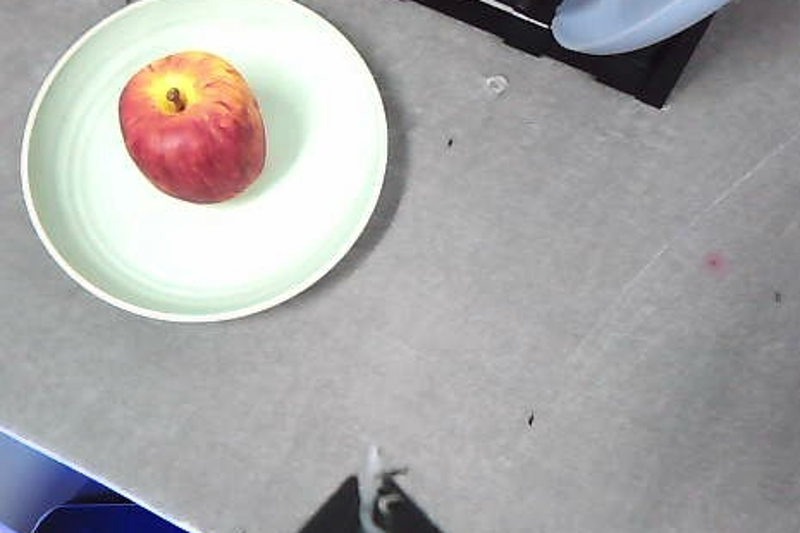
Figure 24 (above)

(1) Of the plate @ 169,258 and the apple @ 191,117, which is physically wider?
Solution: The plate.
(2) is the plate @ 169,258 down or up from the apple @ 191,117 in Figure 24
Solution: Down.
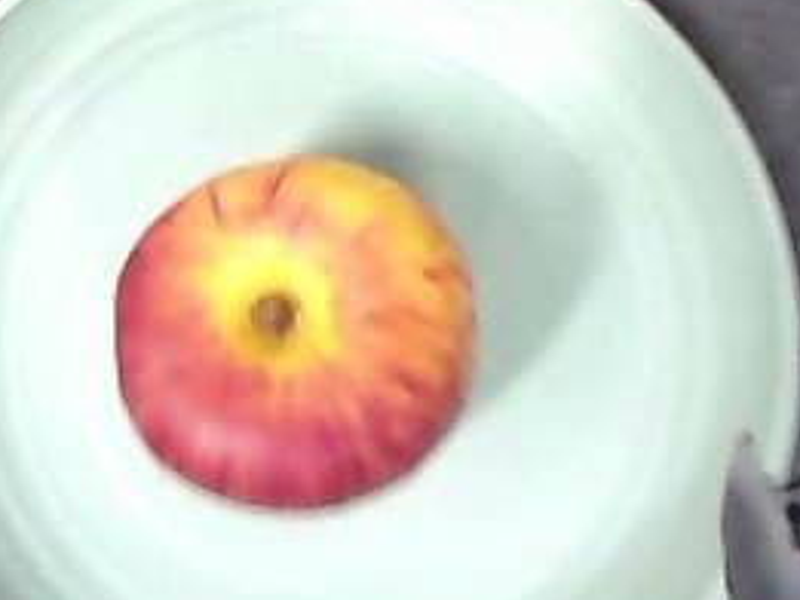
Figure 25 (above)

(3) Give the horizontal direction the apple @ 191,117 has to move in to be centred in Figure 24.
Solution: Right.
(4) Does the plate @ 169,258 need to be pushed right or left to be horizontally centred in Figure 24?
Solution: Right.
